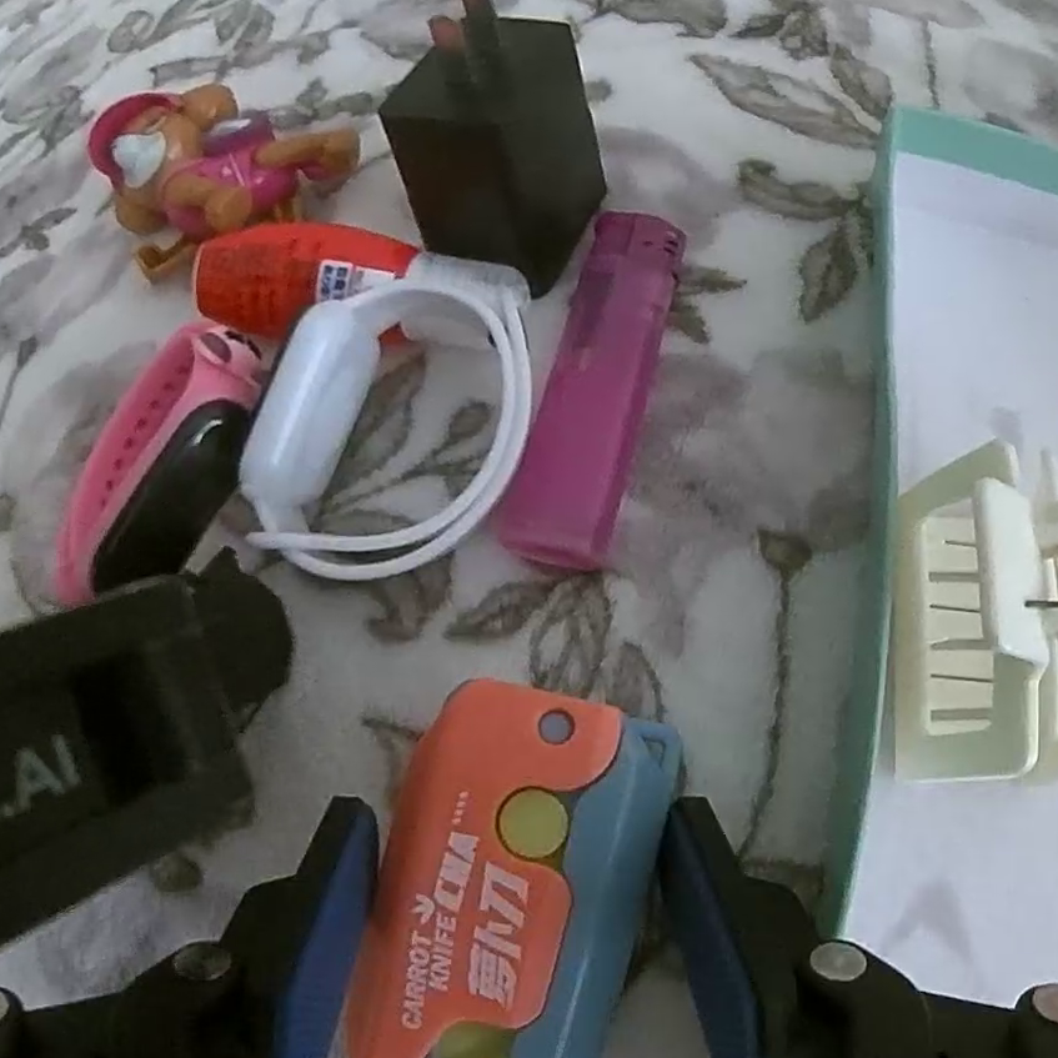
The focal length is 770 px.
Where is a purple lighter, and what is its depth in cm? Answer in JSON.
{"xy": [561, 505], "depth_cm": 13.6}
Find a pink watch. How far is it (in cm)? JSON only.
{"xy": [159, 476], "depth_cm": 12.4}
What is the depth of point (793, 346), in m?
0.144
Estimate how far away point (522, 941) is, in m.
0.100
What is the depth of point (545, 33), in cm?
11.9
